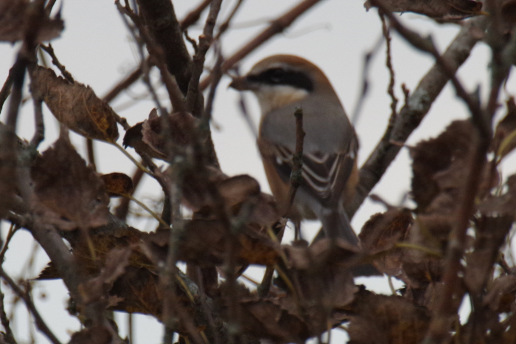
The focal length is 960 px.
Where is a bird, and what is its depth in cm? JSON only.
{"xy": [318, 146], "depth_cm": 43.1}
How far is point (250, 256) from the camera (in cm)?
24.2
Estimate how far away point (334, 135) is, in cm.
44.1
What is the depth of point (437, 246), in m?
0.23
